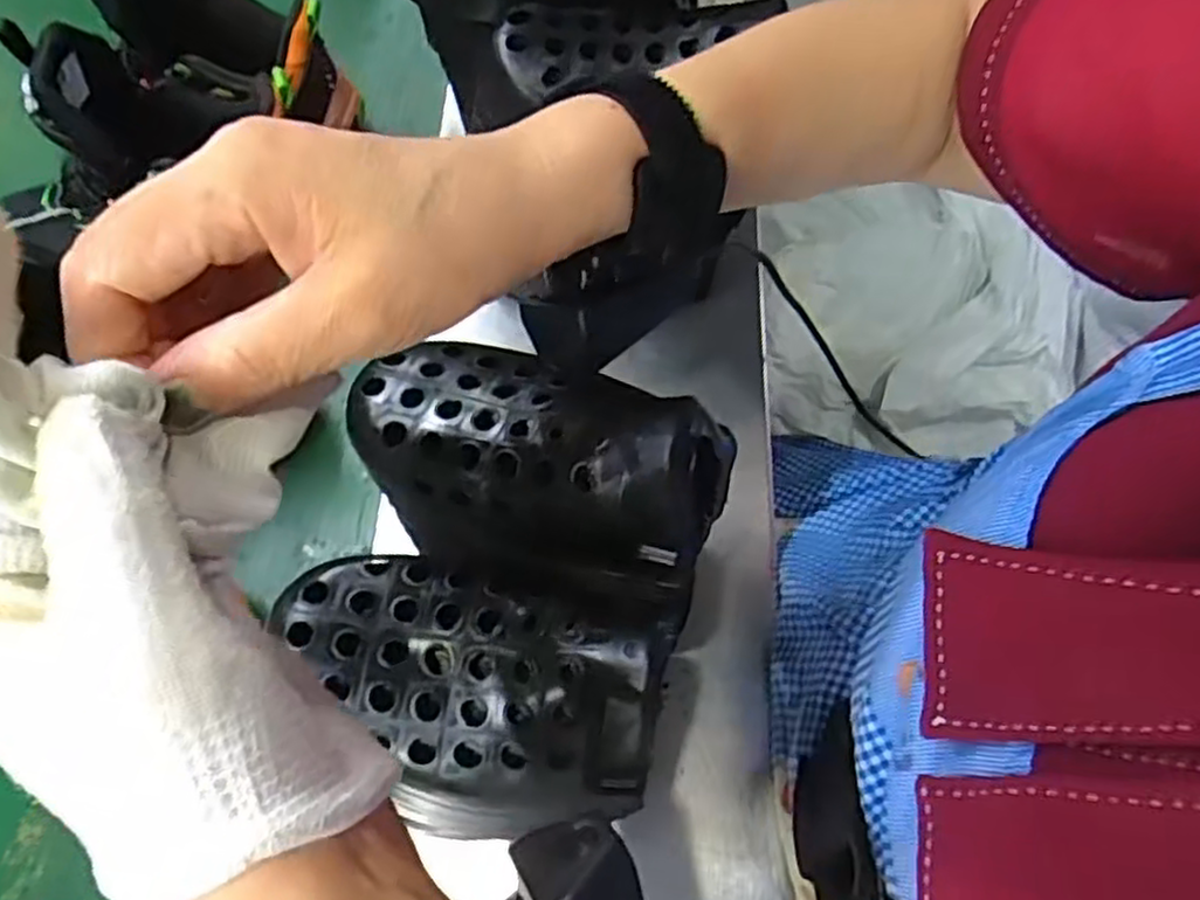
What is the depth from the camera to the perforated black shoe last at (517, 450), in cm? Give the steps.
Edge pixels: (346, 431), (724, 506)
Physical size parallel to the image plane ≈ 14.1 cm
Size in the image = √((724 − 346)² + (506 − 431)²) = 385 px
Focal length ≈ 820 px
Distance = focal length × physical size ÷ size in the image = 820 × 14.1 ÷ 385 = 30.0 cm
